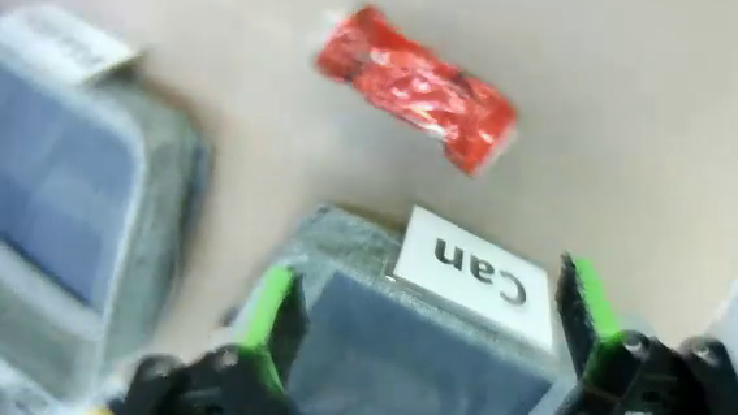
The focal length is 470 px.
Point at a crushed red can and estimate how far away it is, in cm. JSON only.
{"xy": [397, 73], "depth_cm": 26.7}
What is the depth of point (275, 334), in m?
0.109
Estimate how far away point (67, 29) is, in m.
0.270
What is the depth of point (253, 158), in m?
0.315
